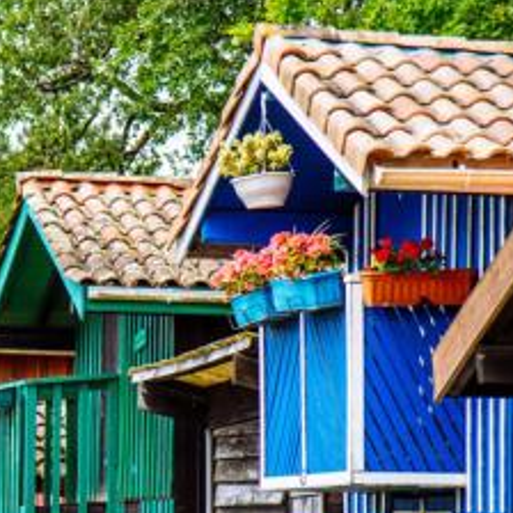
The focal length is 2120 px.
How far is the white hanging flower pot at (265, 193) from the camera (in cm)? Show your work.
Opposite edges: (230, 183), (293, 180)
True size ≈ 37.8 cm
Size in the image = √((293 - 230)² + (183 - 180)²) = 63 px
Depth = focal length × true size / size in the image = 2120 × 37.8 / 63 = 1272.0 cm
